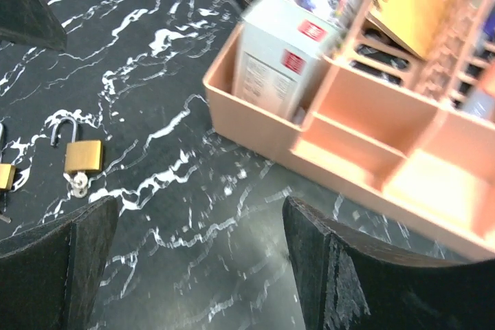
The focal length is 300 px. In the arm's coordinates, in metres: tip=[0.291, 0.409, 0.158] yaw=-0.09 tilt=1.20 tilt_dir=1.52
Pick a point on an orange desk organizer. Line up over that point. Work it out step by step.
Orange desk organizer: pixel (414, 179)
Spot straight below the gripper: (220, 234)
Offset right in the image ~ 0.173 m
Offset up in the image ~ 0.041 m
Image right, in the arm's axes = (cos(yaw), sin(yaw)) = (cos(-0.09), sin(-0.09)) = (0.996, -0.090)
Image up, in the arm's axes = (-sin(yaw), cos(yaw)) = (0.090, 0.996)
Move = offset right * image right + offset up * image up = 0.173 * (0.996, -0.090) + 0.041 * (0.090, 0.996) = (0.176, 0.025) m
Target = tip + move = (0.291, 0.409) + (0.176, 0.025) = (0.467, 0.434) m
Length of the move = sqrt(0.176**2 + 0.025**2) = 0.178 m
Lined up before moving (within 0.02 m)? 0.178 >= 0.02, so no
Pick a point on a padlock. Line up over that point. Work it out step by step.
Padlock: pixel (83, 161)
Spot straight below the gripper: (220, 234)
Offset right in the image ~ -0.137 m
Offset up in the image ~ 0.074 m
Image right, in the arm's axes = (cos(yaw), sin(yaw)) = (cos(-0.09), sin(-0.09)) = (0.996, -0.090)
Image up, in the arm's axes = (-sin(yaw), cos(yaw)) = (0.090, 0.996)
Move = offset right * image right + offset up * image up = -0.137 * (0.996, -0.090) + 0.074 * (0.090, 0.996) = (-0.130, 0.086) m
Target = tip + move = (0.291, 0.409) + (-0.130, 0.086) = (0.161, 0.495) m
Length of the move = sqrt((-0.130)**2 + 0.086**2) = 0.156 m
Lined up before moving (within 0.02 m)? 0.156 >= 0.02, so no
